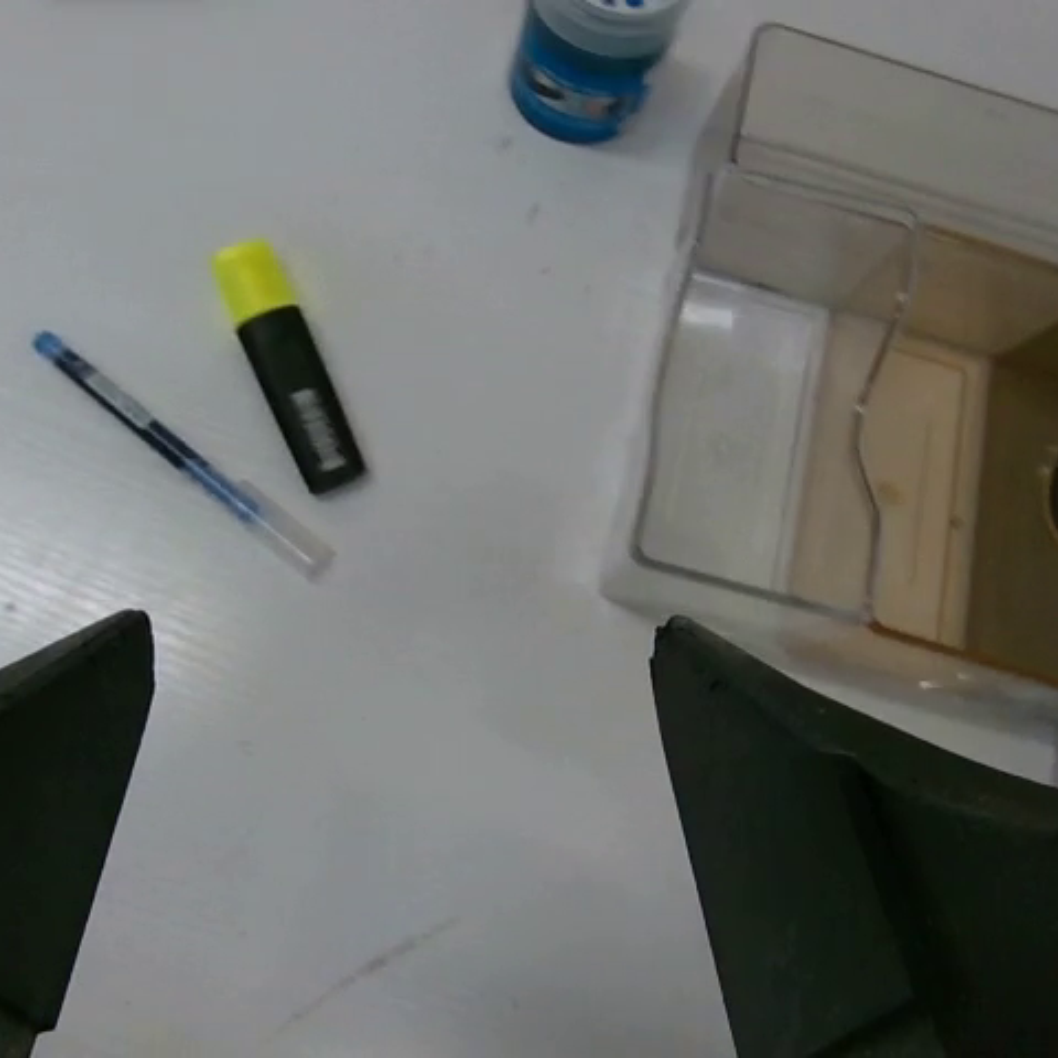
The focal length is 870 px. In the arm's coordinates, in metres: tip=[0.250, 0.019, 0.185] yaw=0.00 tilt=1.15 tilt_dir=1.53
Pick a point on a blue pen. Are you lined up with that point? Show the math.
Blue pen: at (241, 497)
Spot straight below the gripper: (378, 705)
Error right in the image ≈ -0.054 m
Error up in the image ≈ 0.076 m
Image right, in the arm's axes = (cos(yaw), sin(yaw)) = (cos(0.00), sin(0.00)) = (1.000, 0.000)
Image up, in the arm's axes = (-sin(yaw), cos(yaw)) = (0.000, 1.000)
Move = error right × image right + error up × image up = -0.054 × (1.000, 0.000) + 0.076 × (0.000, 1.000) = (-0.054, 0.076) m
Goal = tip + move = (0.250, 0.019) + (-0.054, 0.076) = (0.196, 0.095) m
Distance to move = √((-0.054)² + 0.076²) = 0.093 m
Lined up (within 0.02 m)? 0.093 ≥ 0.02, so no
